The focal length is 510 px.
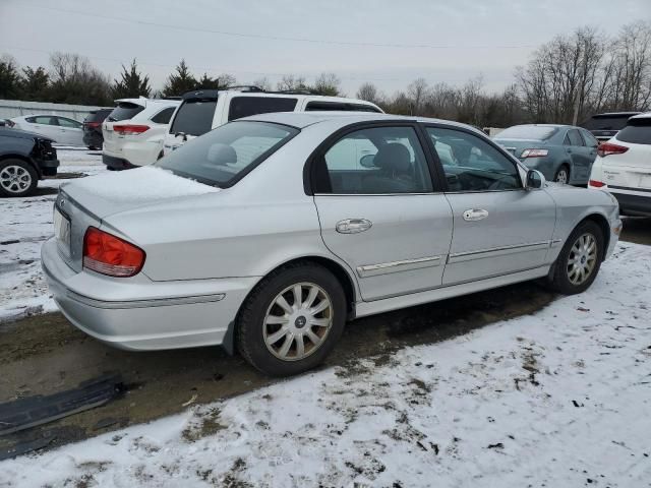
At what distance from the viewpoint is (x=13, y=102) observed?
27016mm

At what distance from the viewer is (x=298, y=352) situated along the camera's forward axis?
10.1 feet

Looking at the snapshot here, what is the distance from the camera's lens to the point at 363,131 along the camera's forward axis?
11.1 ft

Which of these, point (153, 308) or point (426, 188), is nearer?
point (153, 308)

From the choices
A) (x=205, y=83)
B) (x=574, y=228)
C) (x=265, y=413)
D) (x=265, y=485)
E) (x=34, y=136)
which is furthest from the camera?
(x=205, y=83)

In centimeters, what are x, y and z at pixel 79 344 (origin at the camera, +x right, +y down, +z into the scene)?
(-166, 68, 343)

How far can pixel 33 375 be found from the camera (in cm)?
302

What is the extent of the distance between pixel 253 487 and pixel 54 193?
8421 millimetres

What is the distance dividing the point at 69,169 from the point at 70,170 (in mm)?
210

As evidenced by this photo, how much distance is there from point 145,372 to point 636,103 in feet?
186

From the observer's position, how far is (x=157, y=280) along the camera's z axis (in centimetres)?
255

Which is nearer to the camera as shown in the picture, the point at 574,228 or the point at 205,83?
the point at 574,228

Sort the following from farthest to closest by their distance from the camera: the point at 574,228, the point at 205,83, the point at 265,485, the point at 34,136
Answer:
the point at 205,83 > the point at 34,136 > the point at 574,228 > the point at 265,485

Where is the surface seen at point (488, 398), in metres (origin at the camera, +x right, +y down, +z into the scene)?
(0.94, 0.89, 2.94)

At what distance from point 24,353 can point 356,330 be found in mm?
2237

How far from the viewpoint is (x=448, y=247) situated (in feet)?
11.7

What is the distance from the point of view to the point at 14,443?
7.83 ft

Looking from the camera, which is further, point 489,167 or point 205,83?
point 205,83

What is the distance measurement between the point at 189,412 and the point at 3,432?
34.2 inches

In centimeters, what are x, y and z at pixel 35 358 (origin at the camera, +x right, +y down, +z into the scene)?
(-184, 72, 322)

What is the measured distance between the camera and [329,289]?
308 cm

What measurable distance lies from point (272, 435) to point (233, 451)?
22cm

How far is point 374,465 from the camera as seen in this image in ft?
7.69
